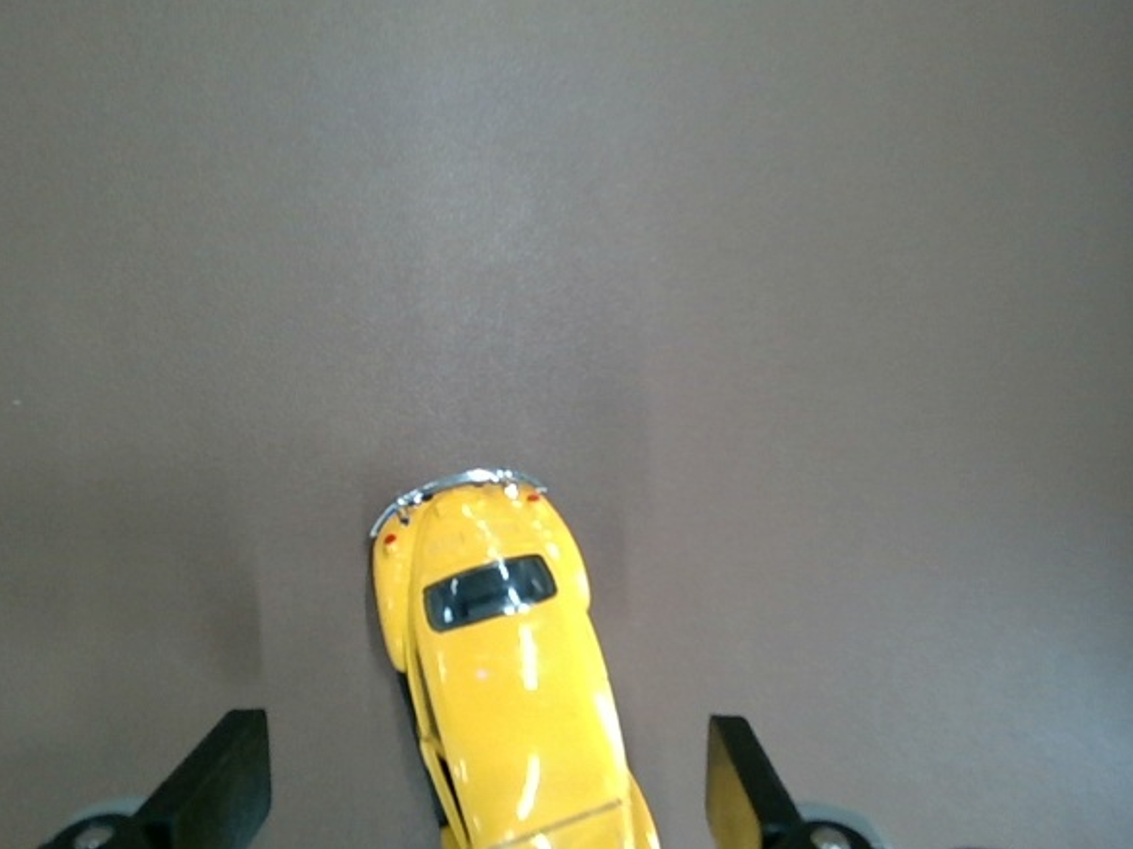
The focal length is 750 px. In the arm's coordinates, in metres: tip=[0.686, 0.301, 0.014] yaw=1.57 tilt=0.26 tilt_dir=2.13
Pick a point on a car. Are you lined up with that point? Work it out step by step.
Car: pixel (501, 672)
Spot straight below the gripper: (494, 731)
Error right in the image ≈ 0.000 m
Error up in the image ≈ 0.016 m
Image right, in the arm's axes = (cos(yaw), sin(yaw)) = (cos(1.57), sin(1.57)) = (0.001, 1.000)
Image up, in the arm's axes = (-sin(yaw), cos(yaw)) = (-1.000, 0.001)
Move = error right * image right + error up * image up = 0.000 * (0.001, 1.000) + 0.016 * (-1.000, 0.001) = (-0.016, 0.000) m
New position = tip + move = (0.686, 0.301) + (-0.016, 0.000) = (0.670, 0.301) m
Distance to move = sqrt((-0.016)^2 + 0.000^2) = 0.016 m
Lined up (within 0.02 m)? 0.016 < 0.02, so yes
